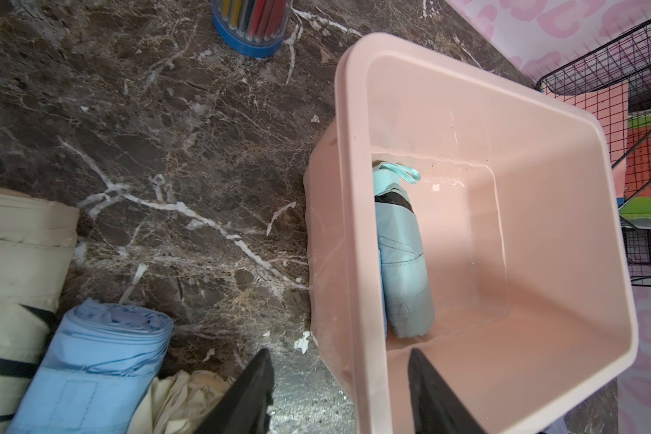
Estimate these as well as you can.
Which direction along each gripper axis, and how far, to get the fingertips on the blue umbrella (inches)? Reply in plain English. Approximately 5 inches to the left, 2 inches down and 1 inch forward.
